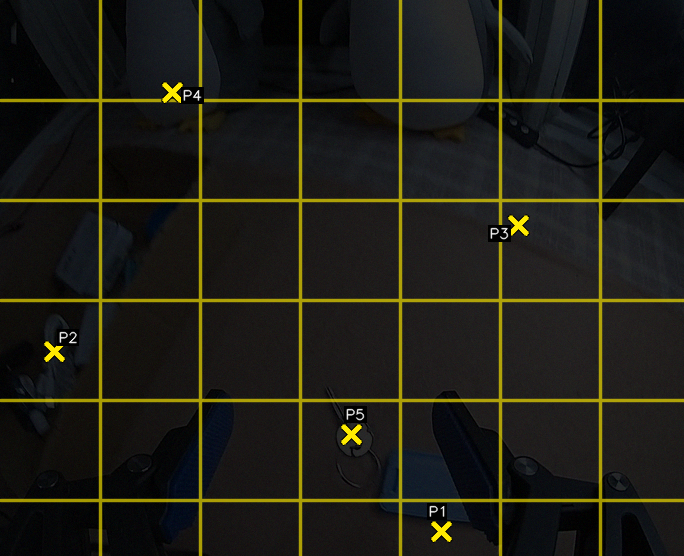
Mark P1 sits 14.5 cm from the camera.
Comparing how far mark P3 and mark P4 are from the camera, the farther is mark P4.
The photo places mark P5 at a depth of 17.7 cm.
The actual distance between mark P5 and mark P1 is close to 7.8 cm.
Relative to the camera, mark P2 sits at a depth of 20.2 cm.
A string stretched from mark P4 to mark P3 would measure 36.0 cm.
